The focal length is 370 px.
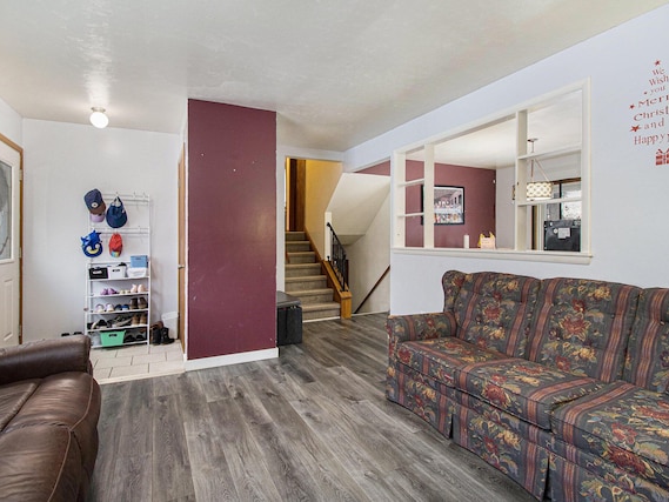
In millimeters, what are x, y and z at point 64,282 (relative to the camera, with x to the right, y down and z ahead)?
(-3151, 369, 4129)

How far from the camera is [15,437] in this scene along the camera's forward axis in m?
1.29

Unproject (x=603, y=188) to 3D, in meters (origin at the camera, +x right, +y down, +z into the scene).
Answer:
(1.74, -0.40, 2.45)

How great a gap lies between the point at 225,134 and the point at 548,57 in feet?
9.16

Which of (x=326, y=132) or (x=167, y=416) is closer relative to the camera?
(x=167, y=416)

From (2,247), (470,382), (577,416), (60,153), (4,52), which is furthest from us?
(60,153)

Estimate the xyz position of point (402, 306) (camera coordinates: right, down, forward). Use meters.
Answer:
(0.77, 0.63, 4.22)

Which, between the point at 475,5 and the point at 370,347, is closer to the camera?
the point at 475,5

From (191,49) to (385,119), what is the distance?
2232 mm

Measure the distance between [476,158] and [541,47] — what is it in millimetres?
3713

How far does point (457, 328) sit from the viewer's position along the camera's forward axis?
294 centimetres

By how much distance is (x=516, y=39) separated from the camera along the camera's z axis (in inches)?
98.6

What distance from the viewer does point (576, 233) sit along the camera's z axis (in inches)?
110

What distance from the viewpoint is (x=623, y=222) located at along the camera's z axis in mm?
2350

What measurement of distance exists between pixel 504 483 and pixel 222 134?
3.49m

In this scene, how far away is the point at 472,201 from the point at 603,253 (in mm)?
4697

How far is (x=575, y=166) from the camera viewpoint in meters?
6.10

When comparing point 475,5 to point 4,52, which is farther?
point 4,52

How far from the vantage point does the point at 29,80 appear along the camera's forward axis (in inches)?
117

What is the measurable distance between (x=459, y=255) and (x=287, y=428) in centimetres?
218

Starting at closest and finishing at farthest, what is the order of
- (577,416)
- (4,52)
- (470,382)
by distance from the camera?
(577,416) → (470,382) → (4,52)

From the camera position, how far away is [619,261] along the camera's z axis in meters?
2.37

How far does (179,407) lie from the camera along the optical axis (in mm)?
2689
